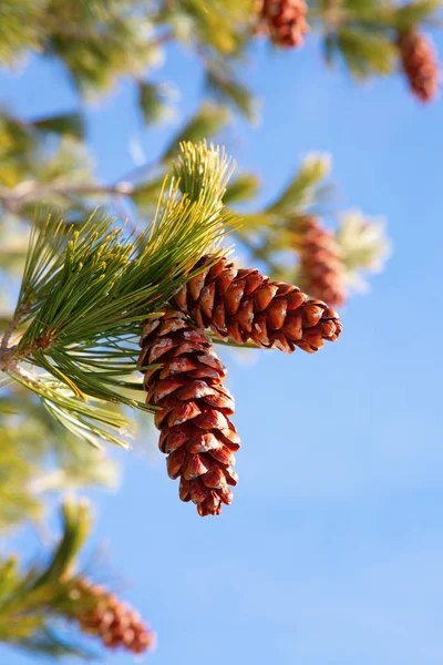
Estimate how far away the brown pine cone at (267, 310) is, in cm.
105.4
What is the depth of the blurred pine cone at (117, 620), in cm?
147.3
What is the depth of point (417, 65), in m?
3.673
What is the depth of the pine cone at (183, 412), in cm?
104.9
